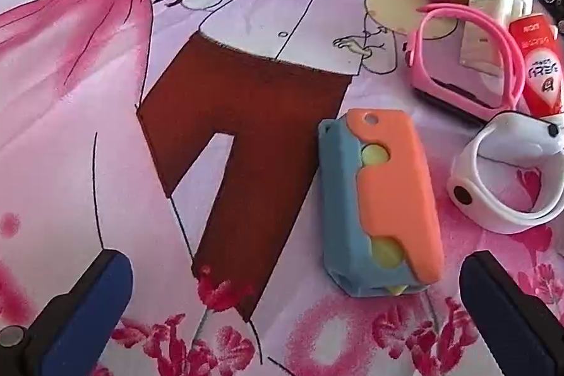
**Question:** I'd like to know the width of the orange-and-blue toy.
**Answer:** Approx. 0.040 metres.

